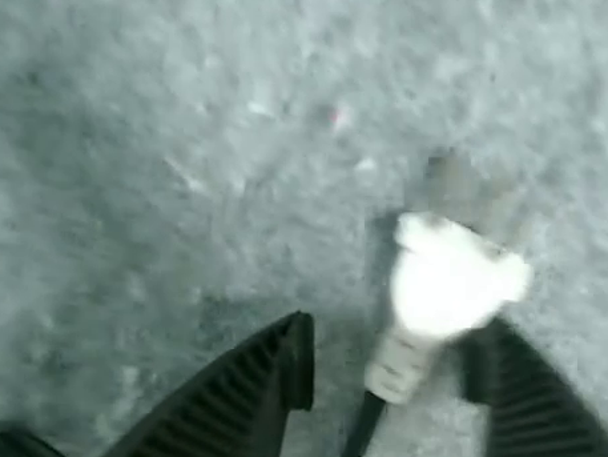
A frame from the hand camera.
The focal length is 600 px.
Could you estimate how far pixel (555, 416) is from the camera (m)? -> 0.091 m
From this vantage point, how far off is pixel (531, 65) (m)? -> 0.102 m
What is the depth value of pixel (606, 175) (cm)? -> 10.3 cm
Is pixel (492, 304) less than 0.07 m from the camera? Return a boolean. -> False
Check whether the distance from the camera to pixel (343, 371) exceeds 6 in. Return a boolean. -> False
